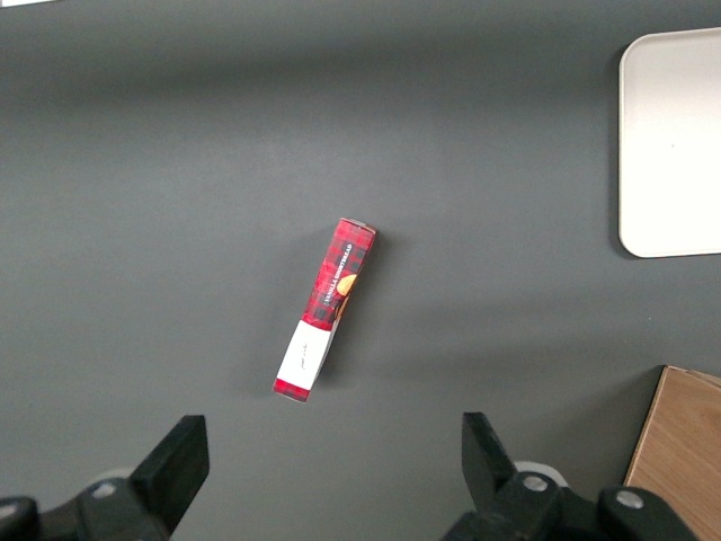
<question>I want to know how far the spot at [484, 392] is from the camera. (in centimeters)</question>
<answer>approximately 56.9 cm</answer>
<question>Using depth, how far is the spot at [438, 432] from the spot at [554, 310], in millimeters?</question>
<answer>approximately 219 mm</answer>
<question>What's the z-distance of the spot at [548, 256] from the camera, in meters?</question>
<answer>approximately 0.544 m</answer>
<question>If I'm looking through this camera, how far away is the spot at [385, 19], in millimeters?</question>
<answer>approximately 516 mm</answer>
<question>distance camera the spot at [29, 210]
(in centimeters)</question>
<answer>approximately 55.8 cm</answer>
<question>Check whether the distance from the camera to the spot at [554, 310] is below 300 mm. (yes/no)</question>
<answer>no</answer>
